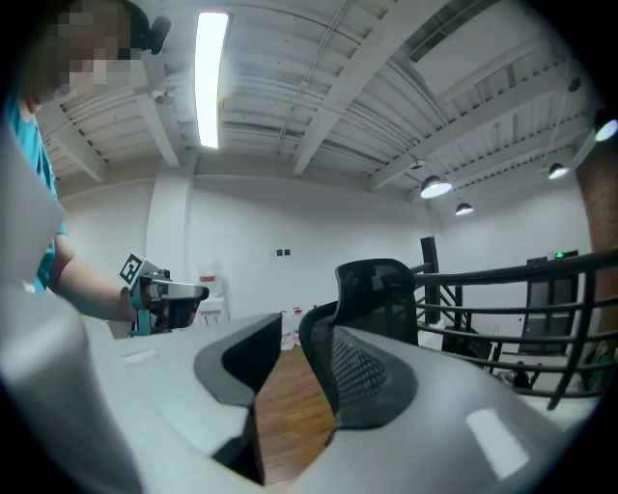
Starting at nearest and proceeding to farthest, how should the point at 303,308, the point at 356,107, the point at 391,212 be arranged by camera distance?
the point at 356,107, the point at 303,308, the point at 391,212

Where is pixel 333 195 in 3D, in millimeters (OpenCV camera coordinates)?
(569, -950, 3041)

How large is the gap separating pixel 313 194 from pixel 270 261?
1565mm

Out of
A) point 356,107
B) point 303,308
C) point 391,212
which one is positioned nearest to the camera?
point 356,107

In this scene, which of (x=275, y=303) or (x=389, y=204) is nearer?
(x=275, y=303)

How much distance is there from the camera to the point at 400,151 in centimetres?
258.2

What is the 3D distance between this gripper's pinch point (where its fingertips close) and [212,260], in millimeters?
2569

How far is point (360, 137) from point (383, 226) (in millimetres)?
2064

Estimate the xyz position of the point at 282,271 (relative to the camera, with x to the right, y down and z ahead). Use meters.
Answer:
(-0.427, 0.554, 2.492)

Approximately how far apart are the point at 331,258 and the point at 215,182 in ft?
8.530

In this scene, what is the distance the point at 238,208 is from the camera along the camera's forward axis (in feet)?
7.886

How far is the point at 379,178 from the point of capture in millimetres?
3198

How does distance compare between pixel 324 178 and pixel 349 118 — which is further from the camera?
pixel 324 178

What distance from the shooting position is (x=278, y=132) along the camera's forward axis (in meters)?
2.123

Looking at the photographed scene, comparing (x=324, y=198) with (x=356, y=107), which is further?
(x=324, y=198)

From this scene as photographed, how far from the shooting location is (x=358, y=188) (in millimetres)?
3304

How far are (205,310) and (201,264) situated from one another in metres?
0.739

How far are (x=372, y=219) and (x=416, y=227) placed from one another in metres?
1.739

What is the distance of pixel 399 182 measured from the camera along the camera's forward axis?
353.6 cm

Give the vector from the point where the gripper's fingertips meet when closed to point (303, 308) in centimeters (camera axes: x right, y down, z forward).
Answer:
(-5.4, 119.1, 240.5)

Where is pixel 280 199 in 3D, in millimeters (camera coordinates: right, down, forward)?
(-496, -759, 2672)

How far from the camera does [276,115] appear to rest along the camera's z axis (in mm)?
1794

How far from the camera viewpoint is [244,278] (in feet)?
7.478

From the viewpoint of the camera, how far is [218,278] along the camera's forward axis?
6.925ft

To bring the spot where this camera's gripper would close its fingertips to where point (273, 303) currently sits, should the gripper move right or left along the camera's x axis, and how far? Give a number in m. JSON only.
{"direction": "left", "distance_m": 0.563}

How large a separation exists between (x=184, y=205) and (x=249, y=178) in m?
1.246

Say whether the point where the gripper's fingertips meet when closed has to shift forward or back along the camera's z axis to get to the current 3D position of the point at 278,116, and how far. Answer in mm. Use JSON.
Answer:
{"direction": "forward", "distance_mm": 1713}
